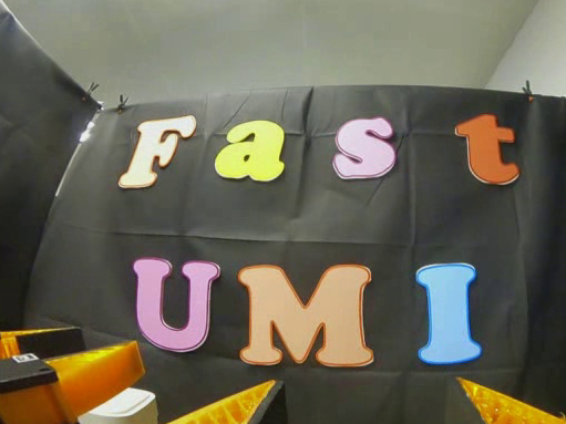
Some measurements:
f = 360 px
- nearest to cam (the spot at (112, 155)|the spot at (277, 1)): the spot at (112, 155)
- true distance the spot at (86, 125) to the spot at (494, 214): 1.79 meters
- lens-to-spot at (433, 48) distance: 2.01 meters
